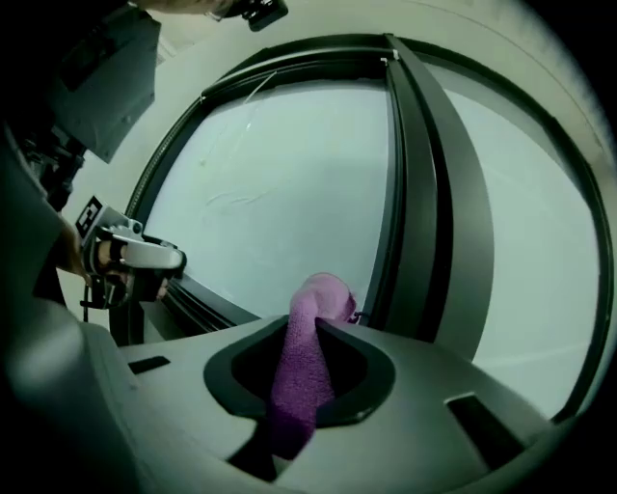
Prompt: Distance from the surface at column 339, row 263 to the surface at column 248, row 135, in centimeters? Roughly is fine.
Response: About 42 centimeters.

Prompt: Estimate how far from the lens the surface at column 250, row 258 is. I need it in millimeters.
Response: About 248 millimeters.

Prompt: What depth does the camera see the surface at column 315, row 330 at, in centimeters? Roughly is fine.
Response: About 8 centimeters.

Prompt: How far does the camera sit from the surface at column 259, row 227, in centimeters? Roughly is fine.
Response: About 26 centimeters.

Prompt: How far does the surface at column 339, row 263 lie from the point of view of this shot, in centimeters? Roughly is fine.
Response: About 21 centimeters.

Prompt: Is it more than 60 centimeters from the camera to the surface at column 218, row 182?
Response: Nope.

